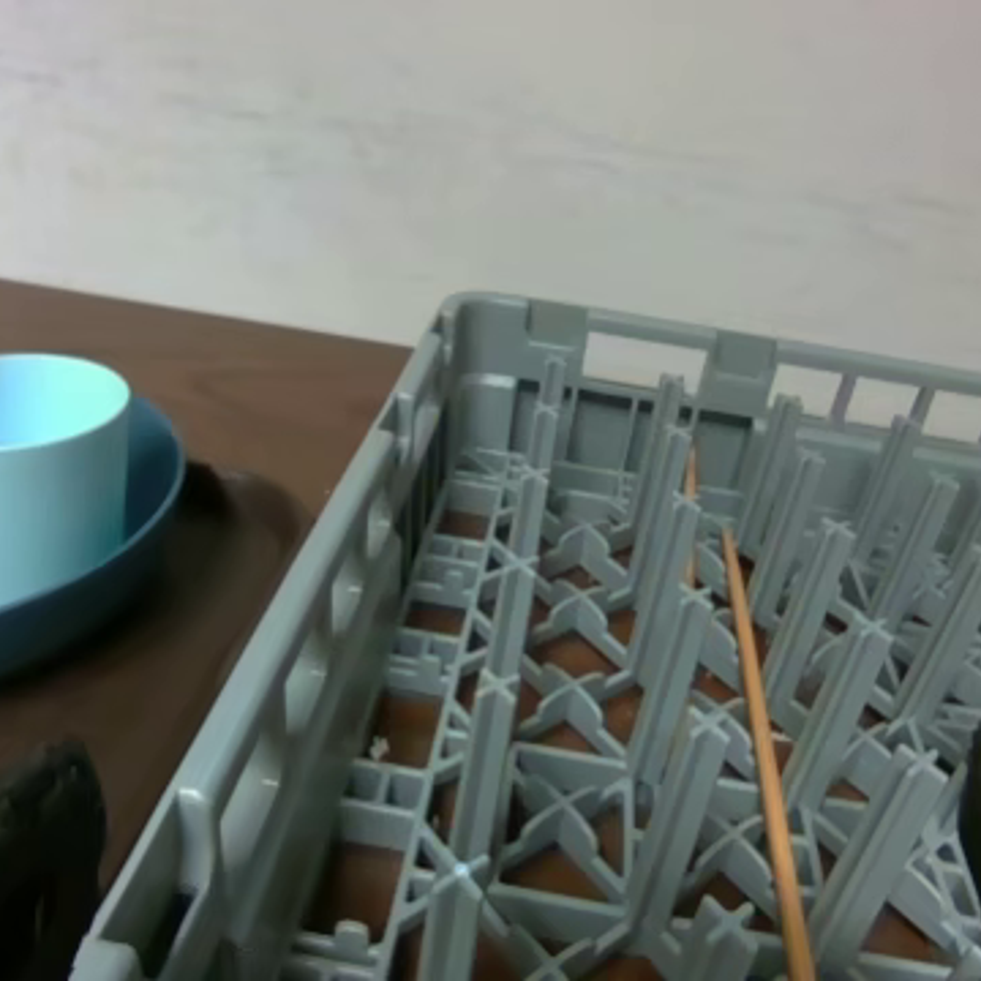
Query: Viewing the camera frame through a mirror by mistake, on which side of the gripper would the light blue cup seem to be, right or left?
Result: right
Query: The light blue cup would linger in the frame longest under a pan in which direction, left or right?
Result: left
